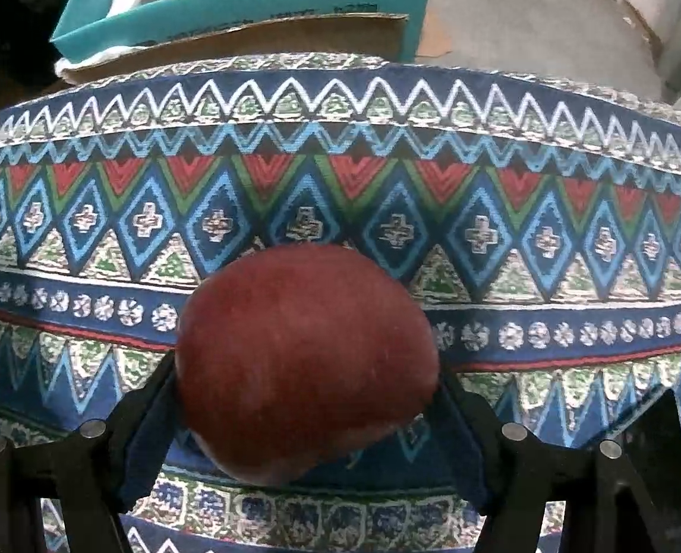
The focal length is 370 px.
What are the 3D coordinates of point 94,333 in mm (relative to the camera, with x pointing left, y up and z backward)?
(107, -26, -134)

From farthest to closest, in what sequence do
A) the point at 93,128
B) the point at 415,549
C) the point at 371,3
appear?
the point at 371,3 → the point at 93,128 → the point at 415,549

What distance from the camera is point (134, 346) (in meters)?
0.135

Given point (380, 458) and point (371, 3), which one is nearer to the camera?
point (380, 458)

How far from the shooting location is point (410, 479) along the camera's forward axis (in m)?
0.127

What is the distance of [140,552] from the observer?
4.34 inches

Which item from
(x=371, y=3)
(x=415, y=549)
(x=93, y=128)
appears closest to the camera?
(x=415, y=549)

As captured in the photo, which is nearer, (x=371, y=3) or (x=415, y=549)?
(x=415, y=549)

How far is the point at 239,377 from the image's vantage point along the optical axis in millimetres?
77

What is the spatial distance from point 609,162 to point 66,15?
1.458 feet

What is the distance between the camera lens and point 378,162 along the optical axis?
14.1cm

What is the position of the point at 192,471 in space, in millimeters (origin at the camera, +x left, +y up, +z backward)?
(58, -80, -125)

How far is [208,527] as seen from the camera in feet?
0.387

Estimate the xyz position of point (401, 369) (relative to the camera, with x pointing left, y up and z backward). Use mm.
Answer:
(-14, -21, -81)

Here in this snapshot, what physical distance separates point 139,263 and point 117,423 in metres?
0.089

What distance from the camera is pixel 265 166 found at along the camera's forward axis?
0.142 m

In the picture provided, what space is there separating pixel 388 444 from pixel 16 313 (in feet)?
0.611

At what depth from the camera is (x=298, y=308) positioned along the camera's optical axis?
7.6 cm

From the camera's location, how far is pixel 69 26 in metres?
0.214

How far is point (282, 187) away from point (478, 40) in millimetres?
791

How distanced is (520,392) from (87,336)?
0.188m

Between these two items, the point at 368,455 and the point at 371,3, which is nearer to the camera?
the point at 368,455

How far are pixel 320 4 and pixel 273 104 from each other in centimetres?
18.3
